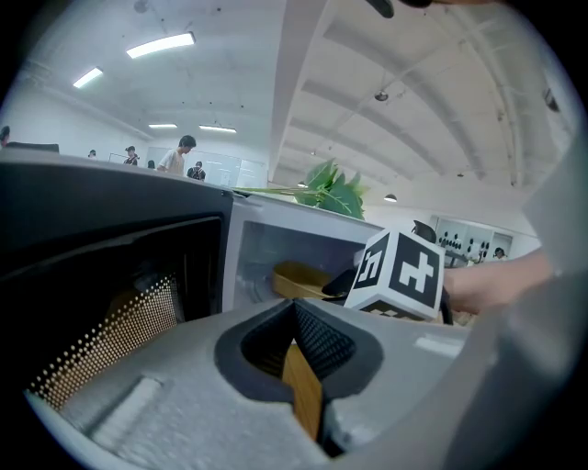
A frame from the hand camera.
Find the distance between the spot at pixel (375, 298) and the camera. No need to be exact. 0.1 metres
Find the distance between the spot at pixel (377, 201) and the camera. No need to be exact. 5.5 metres
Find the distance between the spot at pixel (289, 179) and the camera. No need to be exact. 6.1 metres
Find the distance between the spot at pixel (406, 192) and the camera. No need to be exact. 4.4 metres
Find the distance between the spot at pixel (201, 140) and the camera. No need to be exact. 3.6 metres
